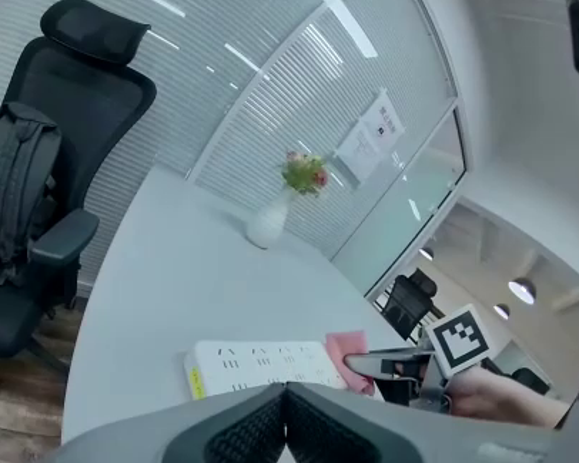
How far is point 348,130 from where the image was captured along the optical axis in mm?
1156

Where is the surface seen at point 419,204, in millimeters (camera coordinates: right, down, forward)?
(1194, -288, 1845)

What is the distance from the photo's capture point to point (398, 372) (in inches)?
8.54

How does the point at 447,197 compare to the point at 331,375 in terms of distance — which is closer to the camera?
the point at 331,375

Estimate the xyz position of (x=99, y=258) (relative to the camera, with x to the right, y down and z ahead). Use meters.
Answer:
(-0.864, 0.083, 0.792)

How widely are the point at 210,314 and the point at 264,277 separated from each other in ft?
0.75

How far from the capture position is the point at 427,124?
1.41 meters

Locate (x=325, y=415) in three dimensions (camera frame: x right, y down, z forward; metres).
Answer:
(0.013, 0.065, 0.058)

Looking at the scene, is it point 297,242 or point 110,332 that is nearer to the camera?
point 110,332

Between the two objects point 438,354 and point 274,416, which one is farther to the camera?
point 438,354

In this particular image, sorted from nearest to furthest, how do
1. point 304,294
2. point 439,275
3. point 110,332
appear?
point 110,332 → point 304,294 → point 439,275

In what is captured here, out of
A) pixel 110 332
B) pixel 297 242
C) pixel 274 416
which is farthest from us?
pixel 297 242

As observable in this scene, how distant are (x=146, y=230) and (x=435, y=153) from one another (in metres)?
2.07

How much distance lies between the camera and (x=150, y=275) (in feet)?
0.83

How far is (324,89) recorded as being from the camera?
0.99 metres

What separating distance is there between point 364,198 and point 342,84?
0.72 metres

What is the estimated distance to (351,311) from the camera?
671 millimetres

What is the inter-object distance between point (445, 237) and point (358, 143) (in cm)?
506.7

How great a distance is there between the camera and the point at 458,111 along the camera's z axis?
1.53 metres

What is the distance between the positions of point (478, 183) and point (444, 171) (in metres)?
0.76

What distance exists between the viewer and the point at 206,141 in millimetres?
868

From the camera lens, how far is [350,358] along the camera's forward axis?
0.889 ft

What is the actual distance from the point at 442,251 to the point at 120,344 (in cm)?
617.9
